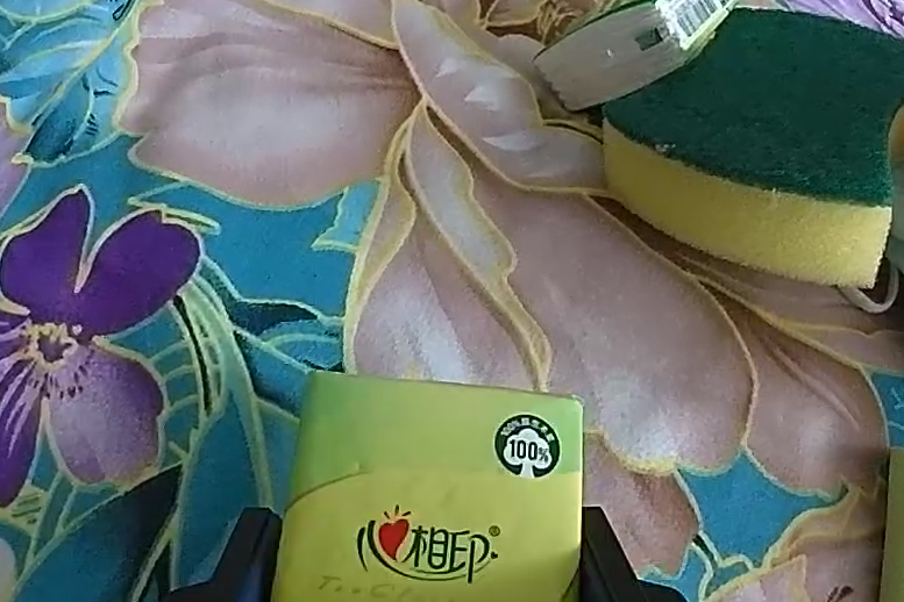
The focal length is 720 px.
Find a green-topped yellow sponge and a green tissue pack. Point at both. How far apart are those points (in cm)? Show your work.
Green-topped yellow sponge: at (764, 150), depth: about 14.5 cm
Green tissue pack: at (428, 559), depth: about 10.2 cm
Offset across the image: about 10.9 cm
Depth offset = 14.5 - 10.2 = 4.3 cm
Straight-line distance = sqrt(offset across the image^2 + depth offset^2) = sqrt(10.9^2 + 4.3^2) = 11.7 cm
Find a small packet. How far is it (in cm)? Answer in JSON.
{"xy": [667, 19], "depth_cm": 16.0}
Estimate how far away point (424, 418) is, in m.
0.11
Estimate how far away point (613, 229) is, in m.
0.18
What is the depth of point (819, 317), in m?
0.17
